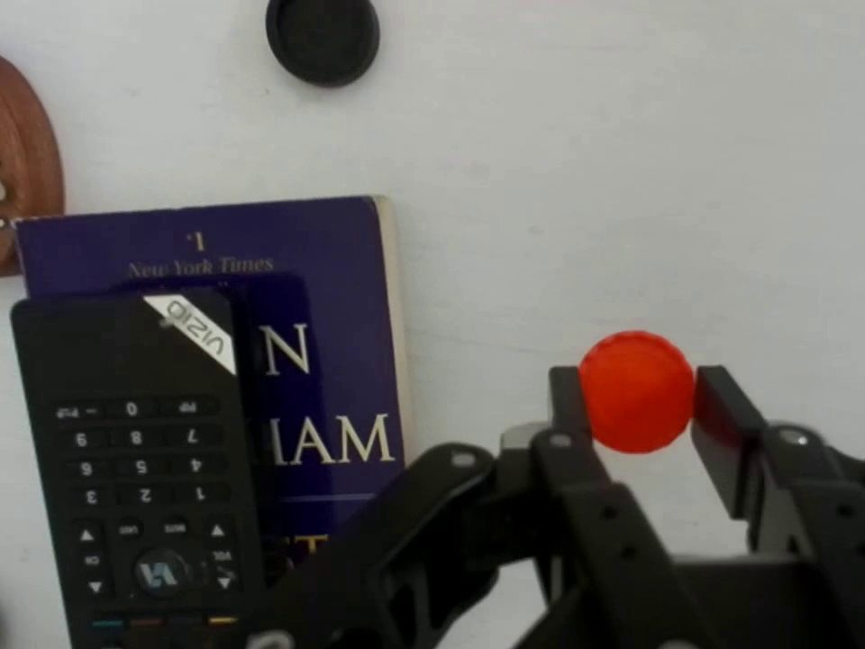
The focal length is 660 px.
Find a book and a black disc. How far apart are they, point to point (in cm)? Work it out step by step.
Book: pixel (338, 388), depth ≈ 18.3 cm
Black disc: pixel (323, 41), depth ≈ 19.3 cm
Difference across the image ≈ 10.1 cm
Depth difference = 19.3 - 18.3 = 1.0 cm
Straight-line distance = sqrt(difference across the image^2 + depth difference^2) = sqrt(10.1^2 + 1.0^2) = 10.1 cm
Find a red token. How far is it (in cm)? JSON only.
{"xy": [633, 382], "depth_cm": 15.7}
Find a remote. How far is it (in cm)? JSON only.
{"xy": [137, 460], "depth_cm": 16.2}
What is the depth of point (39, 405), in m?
0.161
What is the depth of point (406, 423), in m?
0.190
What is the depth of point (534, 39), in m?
0.194
